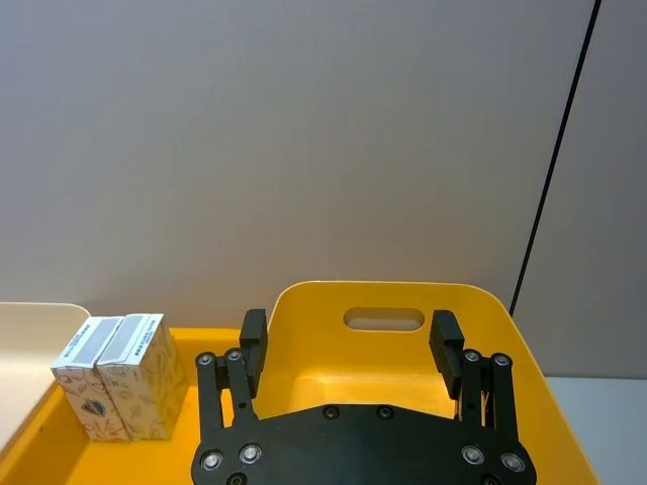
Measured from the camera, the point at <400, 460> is 10.5cm away.
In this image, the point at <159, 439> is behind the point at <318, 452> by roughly 25.2cm.
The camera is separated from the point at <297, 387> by 41.4cm.
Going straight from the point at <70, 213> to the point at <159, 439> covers 22.2cm.
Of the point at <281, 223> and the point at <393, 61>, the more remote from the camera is the point at <281, 223>.
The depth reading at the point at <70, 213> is 36.0cm.
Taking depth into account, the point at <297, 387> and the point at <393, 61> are 32.0cm apart.
